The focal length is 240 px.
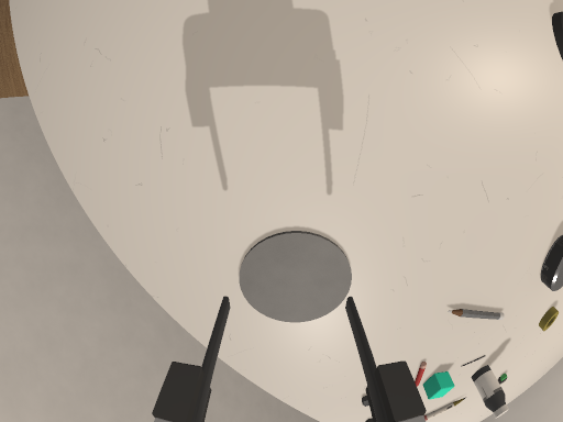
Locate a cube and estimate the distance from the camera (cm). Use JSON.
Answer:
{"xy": [438, 385], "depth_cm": 24.4}

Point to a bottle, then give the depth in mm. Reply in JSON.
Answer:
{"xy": [483, 384], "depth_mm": 248}

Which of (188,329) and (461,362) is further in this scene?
(461,362)

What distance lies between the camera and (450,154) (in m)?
0.157

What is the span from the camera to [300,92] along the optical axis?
0.150 metres

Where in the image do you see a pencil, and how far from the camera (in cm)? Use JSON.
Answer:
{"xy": [477, 314], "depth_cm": 20.7}

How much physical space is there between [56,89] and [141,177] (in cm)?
15.2

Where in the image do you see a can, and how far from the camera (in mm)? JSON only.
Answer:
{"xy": [545, 265], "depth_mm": 183}

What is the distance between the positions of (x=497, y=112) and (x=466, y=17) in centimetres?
9.0

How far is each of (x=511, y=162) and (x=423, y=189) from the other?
11.5 cm

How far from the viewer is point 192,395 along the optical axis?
66 millimetres

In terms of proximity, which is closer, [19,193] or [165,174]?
[165,174]

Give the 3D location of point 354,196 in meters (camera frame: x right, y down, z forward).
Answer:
(0.055, -0.011, 0.174)

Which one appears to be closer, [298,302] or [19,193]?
[298,302]

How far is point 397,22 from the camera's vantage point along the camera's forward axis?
12.4 centimetres

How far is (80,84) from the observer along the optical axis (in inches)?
5.69

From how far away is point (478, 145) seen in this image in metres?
0.152

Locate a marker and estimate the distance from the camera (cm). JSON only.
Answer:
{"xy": [442, 409], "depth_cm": 32.6}

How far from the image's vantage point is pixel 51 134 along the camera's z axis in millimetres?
161

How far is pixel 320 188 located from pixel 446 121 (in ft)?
0.388

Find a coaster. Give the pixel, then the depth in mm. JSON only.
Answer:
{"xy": [295, 276], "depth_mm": 196}

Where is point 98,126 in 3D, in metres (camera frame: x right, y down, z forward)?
(-0.163, -0.075, 0.160)

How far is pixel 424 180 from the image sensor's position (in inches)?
6.54
